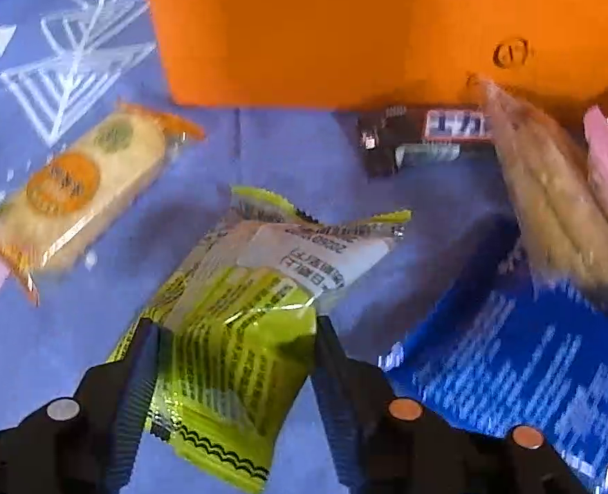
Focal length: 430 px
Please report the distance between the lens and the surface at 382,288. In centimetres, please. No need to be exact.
16 centimetres.
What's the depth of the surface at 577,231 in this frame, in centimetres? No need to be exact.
13 centimetres.
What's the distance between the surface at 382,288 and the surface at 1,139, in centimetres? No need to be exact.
21 centimetres.
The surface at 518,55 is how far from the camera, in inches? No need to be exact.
6 inches.
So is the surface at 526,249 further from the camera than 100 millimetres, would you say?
Yes.
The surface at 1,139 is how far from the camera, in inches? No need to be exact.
7 inches.
